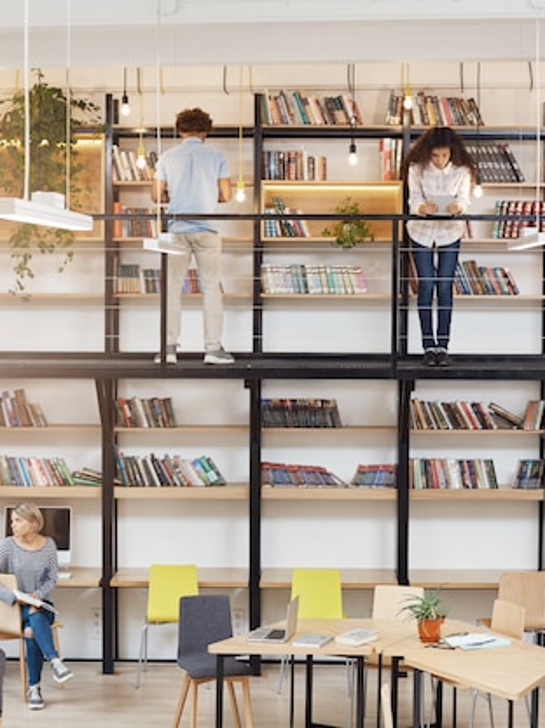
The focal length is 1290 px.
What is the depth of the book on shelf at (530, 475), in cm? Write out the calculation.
Opposite edges: (528, 458), (528, 489)
Physical size: about 22.2 cm
Size in the image = 489 - 458 = 31 px
Depth = focal length * physical size / size in the image = 1290 * 22.2 / 31 = 923.8 cm
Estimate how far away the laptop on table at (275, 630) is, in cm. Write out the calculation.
Opposite edges: (248, 641), (299, 600)
Physical size: about 36.7 cm
Size in the image = sqrt((299 - 248)^2 + (641 - 600)^2) = 65 px
Depth = focal length * physical size / size in the image = 1290 * 36.7 / 65 = 728.4 cm
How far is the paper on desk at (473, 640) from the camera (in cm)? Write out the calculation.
Opposite edges: (443, 641), (511, 640)
Physical size: about 37.5 cm
Size in the image = sqrt((511 - 443)^2 + (641 - 640)^2) = 68 px
Depth = focal length * physical size / size in the image = 1290 * 37.5 / 68 = 711.4 cm
